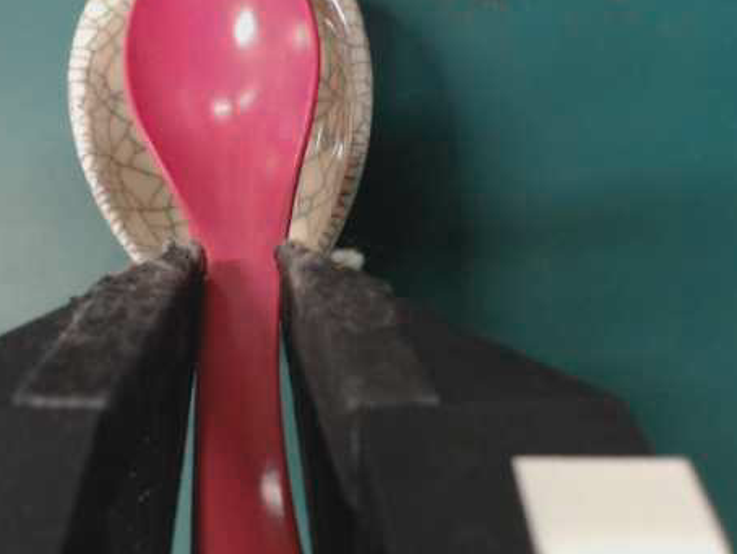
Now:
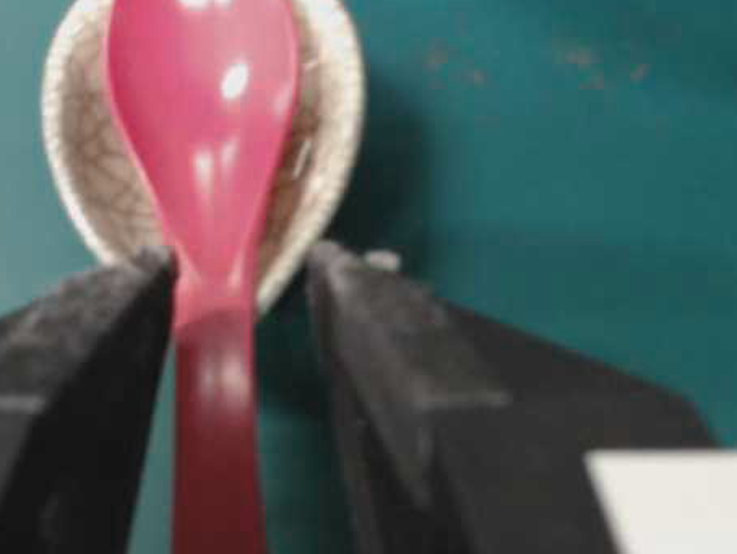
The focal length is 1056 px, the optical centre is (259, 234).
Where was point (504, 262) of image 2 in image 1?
[530, 202]
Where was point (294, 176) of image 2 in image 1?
[317, 149]
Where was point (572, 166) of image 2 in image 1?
[595, 90]
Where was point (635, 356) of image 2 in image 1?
[662, 286]
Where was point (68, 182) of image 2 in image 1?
[107, 198]
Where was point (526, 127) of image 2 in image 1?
[547, 52]
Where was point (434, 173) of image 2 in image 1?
[457, 114]
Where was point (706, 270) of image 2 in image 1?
[733, 188]
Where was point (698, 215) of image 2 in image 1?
[725, 128]
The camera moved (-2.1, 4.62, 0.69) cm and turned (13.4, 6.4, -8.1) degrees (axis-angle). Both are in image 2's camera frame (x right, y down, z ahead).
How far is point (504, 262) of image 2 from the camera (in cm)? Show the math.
Match in image 1: (530, 202)
Lens distortion: small
Without the rotation = (530, 202) rotated by (-13.4, -6.4, 8.1) degrees = (396, 480)
Disparity in y = 480 - 262 = 218 px
Pixels from centre = 480 - 234 = 246 px
Depth = (focal length * move down - pixels from centre * move ahead) / disparity = (1056 * 4.62 - 246 * 0.69) / 218 = (4878.72 - 169.74) / 218 = 4708.98 / 218 = 21.6 cm
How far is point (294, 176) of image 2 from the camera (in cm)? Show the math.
Match in image 1: (317, 149)
Lens distortion: small
Without the rotation = (317, 149) rotated by (-13.4, -6.4, 8.1) degrees = (193, 398)
Disparity in y = 398 - 176 = 222 px
Pixels from centre = 398 - 234 = 164 px
Depth = (focal length * move down - pixels from centre * move ahead) / disparity = (1056 * 4.62 - 164 * 0.69) / 222 = (4878.72 - 113.16) / 222 = 4765.56 / 222 = 21.5 cm
